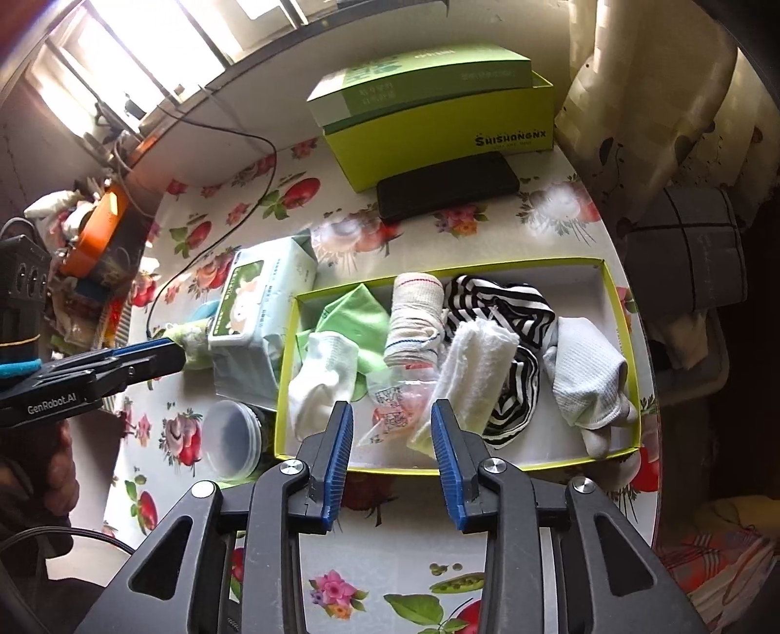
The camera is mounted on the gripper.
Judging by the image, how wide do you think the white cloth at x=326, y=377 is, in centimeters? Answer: About 4 centimeters.
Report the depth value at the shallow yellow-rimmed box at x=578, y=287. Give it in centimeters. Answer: About 22 centimeters.
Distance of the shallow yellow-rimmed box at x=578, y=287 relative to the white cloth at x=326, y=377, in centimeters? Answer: About 22 centimeters.
